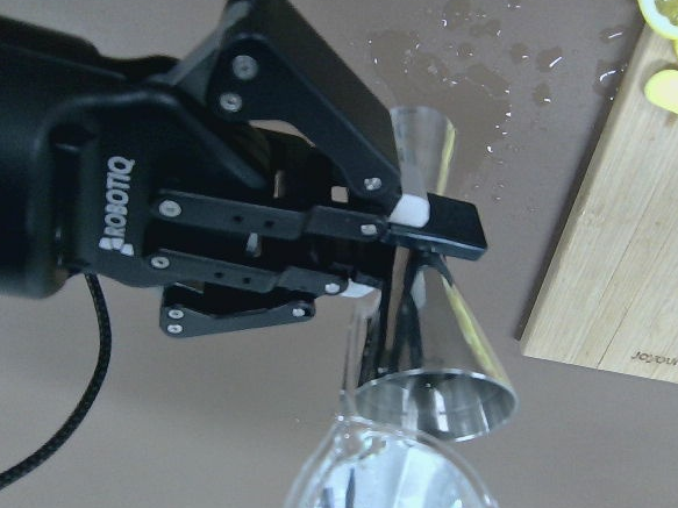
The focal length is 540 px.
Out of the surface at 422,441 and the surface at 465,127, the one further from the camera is the surface at 465,127.
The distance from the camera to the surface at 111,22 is 380 mm.
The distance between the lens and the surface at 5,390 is 660 mm.
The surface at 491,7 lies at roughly 334 mm from the camera.
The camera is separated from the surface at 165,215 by 154 mm.
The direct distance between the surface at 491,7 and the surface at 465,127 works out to 78 mm.
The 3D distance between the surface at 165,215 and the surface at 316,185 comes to 46 mm.
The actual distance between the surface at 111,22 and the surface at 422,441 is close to 362 mm.
